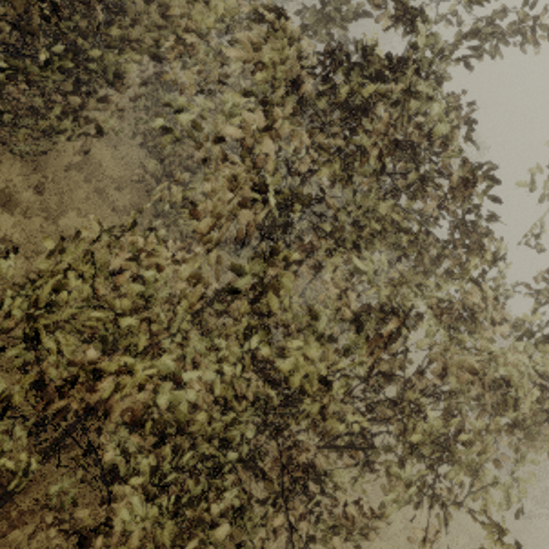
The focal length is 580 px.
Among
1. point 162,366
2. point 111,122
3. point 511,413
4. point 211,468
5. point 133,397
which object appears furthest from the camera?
point 111,122

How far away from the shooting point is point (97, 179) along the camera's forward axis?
10346 mm

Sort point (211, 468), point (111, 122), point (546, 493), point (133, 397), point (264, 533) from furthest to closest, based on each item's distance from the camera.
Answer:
point (546, 493), point (111, 122), point (211, 468), point (264, 533), point (133, 397)

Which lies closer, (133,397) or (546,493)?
(133,397)

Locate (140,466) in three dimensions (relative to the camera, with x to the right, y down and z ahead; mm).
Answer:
(-893, 1318, 4711)

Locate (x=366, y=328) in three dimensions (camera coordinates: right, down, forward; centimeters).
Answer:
(54, 28, 332)

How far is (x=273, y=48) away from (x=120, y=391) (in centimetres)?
203

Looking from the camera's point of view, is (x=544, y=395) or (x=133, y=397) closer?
(x=133, y=397)

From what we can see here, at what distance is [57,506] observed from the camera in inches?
244

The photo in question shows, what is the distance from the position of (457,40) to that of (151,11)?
3.26 metres

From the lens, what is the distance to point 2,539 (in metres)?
5.82

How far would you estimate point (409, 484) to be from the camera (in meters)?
4.28

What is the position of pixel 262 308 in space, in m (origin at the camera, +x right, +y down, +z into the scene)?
(-0.04, 0.16, 3.30)

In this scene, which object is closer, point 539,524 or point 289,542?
point 289,542

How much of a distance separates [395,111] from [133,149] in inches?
318

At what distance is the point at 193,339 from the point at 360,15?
4.07 metres

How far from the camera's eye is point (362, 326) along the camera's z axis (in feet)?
10.7

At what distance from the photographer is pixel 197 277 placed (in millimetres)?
2982

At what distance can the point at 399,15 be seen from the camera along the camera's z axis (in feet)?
11.9

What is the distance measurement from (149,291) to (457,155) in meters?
2.14

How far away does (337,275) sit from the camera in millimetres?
3994

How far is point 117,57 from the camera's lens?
573 cm

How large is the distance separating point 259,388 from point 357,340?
1.19m
